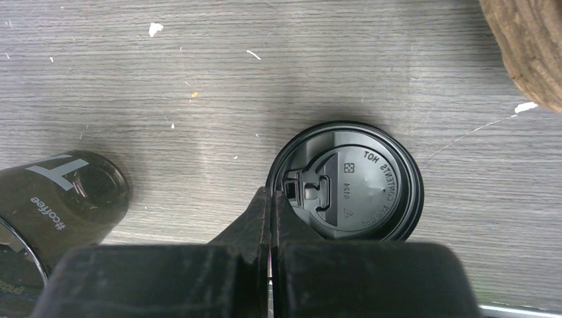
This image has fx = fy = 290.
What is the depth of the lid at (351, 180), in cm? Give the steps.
Real span ≈ 8.7 cm
Endpoints: (268, 179), (421, 181)
Apparent span = √((421 - 268)² + (181 - 179)²) = 153 px
Depth = focal length · real span / apparent span = 290 · 8.7 / 153 = 16.5 cm
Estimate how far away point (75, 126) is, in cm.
21.6
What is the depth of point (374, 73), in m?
0.170
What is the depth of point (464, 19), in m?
0.152
